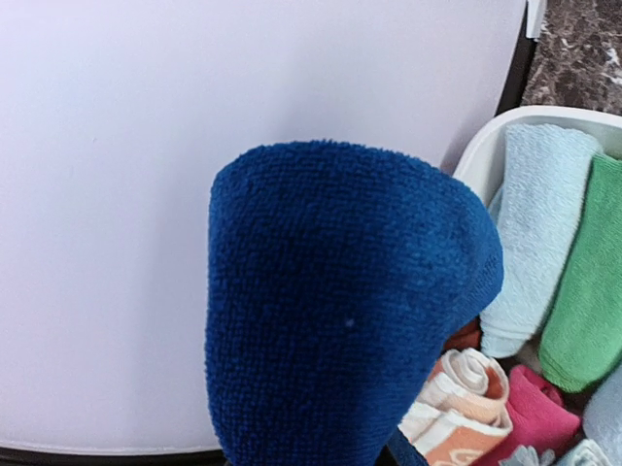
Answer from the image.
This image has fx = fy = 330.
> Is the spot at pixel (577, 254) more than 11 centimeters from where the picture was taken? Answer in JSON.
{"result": true}
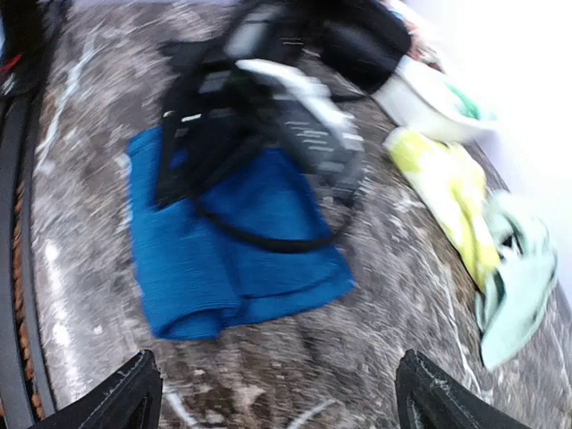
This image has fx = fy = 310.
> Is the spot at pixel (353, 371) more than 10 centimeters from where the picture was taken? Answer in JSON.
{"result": true}
